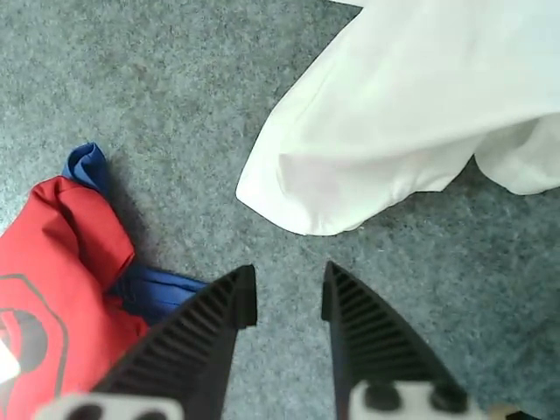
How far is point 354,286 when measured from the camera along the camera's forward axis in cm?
11.6

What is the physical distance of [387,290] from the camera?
22.2 cm

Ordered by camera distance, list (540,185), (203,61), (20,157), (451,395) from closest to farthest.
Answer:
1. (451,395)
2. (540,185)
3. (203,61)
4. (20,157)

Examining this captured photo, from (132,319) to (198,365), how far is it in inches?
6.66

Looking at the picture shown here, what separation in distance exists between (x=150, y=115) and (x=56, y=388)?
0.546 feet

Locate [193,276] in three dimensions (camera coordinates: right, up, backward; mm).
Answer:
(-54, -41, -251)

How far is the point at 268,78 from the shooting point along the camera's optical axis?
233mm

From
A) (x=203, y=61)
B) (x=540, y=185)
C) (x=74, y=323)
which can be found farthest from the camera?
(x=203, y=61)

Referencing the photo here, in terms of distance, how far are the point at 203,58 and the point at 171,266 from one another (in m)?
0.132

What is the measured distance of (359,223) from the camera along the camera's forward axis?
213 millimetres

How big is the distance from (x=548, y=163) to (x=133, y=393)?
19.6 cm

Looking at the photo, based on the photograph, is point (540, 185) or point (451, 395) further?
point (540, 185)

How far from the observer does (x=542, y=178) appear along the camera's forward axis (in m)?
0.189

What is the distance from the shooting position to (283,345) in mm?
239

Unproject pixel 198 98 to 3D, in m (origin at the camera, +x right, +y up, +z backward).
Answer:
(-0.050, 0.069, -0.244)

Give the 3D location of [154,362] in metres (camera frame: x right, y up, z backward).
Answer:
(-0.027, -0.033, -0.087)

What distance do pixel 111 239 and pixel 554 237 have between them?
242 millimetres

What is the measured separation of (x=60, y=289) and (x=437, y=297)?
0.682 feet

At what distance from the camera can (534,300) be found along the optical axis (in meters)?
0.204

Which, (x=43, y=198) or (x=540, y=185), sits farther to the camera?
(x=43, y=198)

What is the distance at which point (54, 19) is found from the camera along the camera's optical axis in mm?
267

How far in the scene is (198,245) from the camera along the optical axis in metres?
0.250

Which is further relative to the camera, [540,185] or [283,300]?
[283,300]
